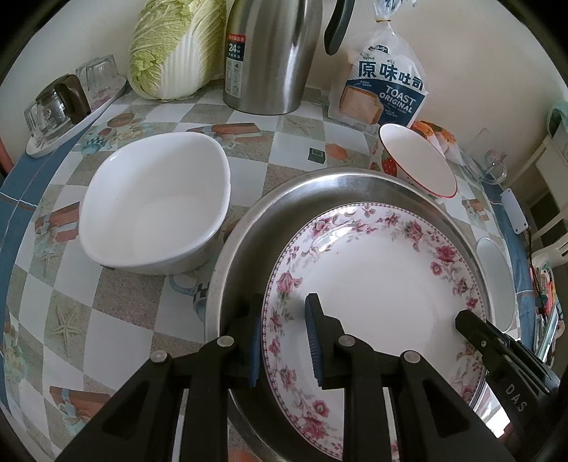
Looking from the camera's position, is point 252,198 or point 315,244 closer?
point 315,244

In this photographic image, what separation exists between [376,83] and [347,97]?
50 millimetres

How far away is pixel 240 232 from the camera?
12.1 cm

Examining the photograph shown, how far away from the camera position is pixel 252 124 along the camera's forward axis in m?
0.257

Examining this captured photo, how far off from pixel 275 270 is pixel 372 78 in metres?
0.284

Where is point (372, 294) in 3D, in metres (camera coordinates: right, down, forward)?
(0.066, 0.037, 0.148)

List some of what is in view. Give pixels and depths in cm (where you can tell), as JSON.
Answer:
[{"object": "steel thermos", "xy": [270, 57], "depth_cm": 19.9}, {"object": "white squarish bowl", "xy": [153, 206], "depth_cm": 18.0}, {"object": "wide steel pan", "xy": [249, 227], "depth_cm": 12.4}, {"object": "strawberry-print bowl", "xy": [419, 160], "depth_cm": 23.0}, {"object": "cabbage", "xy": [174, 46]}, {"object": "pale round bowl", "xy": [497, 281]}]

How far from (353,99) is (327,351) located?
1.029 ft

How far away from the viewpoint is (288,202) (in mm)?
140

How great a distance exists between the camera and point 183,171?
0.537 ft

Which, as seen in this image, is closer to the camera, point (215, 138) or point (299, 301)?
point (299, 301)

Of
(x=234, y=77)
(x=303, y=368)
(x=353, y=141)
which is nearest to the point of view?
(x=303, y=368)

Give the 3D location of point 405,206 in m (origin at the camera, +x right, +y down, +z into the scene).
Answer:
(0.108, -0.033, 0.168)

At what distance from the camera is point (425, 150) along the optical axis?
220 millimetres

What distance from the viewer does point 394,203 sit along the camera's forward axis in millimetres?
168

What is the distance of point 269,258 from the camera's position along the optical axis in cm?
12.5

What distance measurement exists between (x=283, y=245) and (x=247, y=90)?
0.244m

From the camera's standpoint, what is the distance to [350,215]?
0.152m
